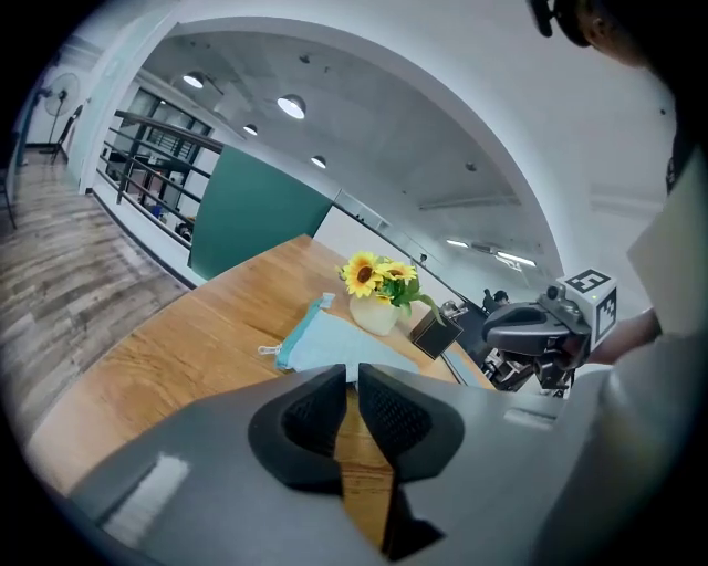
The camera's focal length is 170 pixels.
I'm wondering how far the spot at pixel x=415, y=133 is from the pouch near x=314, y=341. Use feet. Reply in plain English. Approximately 13 ft.
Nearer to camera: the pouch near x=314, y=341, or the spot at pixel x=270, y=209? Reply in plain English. Closer: the pouch near x=314, y=341
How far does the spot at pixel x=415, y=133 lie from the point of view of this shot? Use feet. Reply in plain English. 8 ft, roughly.
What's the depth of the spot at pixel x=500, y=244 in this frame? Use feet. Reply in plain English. I'd say 13 ft.
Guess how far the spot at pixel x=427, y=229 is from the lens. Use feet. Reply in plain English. Its depth is about 18 ft.
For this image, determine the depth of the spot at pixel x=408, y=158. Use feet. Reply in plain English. The depth is 11 ft.
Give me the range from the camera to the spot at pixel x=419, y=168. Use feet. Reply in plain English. 12 ft or so.
